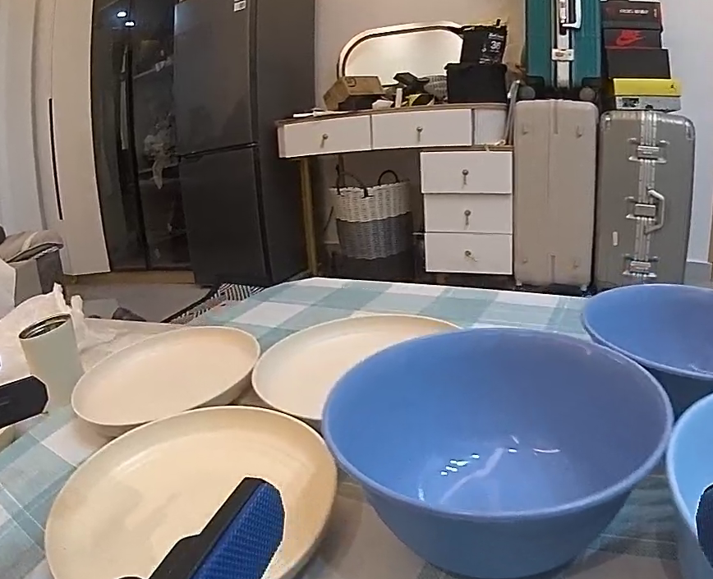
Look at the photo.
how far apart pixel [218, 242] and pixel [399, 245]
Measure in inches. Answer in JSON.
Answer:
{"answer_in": 40.4}
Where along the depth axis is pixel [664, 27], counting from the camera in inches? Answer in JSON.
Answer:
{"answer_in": 74.8}
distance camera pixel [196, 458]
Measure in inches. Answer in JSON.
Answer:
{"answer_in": 14.8}
